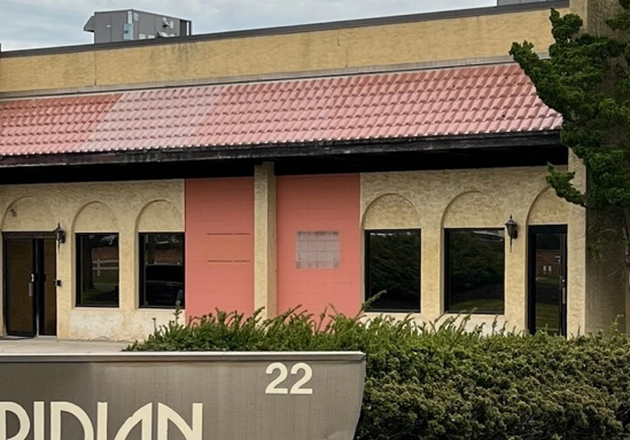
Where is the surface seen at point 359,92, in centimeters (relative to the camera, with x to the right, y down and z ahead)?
(86, -244, 2521)

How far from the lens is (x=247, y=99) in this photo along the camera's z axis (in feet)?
86.8

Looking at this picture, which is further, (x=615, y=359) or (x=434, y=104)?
(x=434, y=104)

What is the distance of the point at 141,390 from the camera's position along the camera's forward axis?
5863mm

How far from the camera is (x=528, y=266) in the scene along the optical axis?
23751 millimetres

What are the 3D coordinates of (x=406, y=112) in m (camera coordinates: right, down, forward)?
(1.68, -1.96, 24.16)

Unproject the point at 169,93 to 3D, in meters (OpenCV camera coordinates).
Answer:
(-3.05, -2.65, 27.65)

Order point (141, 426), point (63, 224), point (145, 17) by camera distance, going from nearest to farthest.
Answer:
point (141, 426)
point (63, 224)
point (145, 17)

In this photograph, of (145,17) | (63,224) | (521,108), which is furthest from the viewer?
(145,17)

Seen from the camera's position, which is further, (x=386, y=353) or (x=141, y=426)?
(x=386, y=353)

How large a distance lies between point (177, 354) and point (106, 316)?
22869 mm

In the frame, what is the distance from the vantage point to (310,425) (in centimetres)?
589

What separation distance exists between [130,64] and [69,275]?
4.78 m

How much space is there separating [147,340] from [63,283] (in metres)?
16.8

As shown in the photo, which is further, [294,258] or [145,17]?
[145,17]

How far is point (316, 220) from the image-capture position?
85.7 feet

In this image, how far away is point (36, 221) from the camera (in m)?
29.4

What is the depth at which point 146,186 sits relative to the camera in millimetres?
28025

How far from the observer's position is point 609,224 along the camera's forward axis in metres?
22.9

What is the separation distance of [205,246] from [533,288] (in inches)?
279

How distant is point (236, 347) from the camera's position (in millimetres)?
11145

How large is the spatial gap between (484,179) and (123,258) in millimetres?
8405

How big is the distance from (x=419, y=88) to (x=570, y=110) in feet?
13.2
